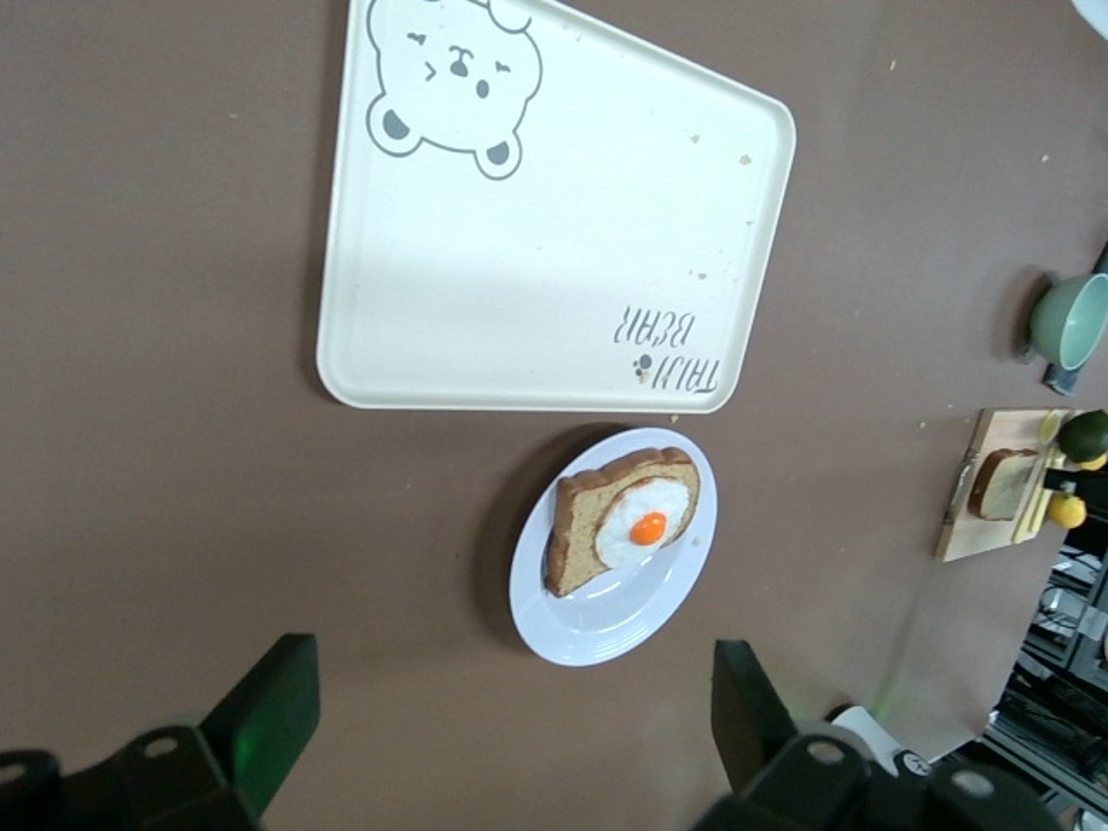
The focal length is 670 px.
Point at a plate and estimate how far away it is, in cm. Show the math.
Position in the image: (586, 627)
Edge pixels: (542, 657), (683, 436)
Apparent span = sqrt((683 - 542)^2 + (657 - 436)^2) = 262 px
True span: about 21.7 cm
Depth = focal length * true span / apparent span = 670 * 21.7 / 262 = 55.5 cm
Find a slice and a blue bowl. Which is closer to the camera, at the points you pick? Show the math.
Slice: pixel (1006, 471), depth: about 100.9 cm
Blue bowl: pixel (1070, 315), depth: about 89.0 cm
Compare the depths: 89.0 < 100.9
Closer: blue bowl
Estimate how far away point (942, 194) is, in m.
0.73
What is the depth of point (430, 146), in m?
0.41
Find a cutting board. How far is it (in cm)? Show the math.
Position in the image: (966, 535)
Edge pixels: (967, 555), (1024, 408)
Apparent span = sqrt((1024 - 967)^2 + (555 - 408)^2) = 158 px
True span: about 24.1 cm
Depth = focal length * true span / apparent span = 670 * 24.1 / 158 = 102.2 cm
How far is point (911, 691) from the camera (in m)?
1.12
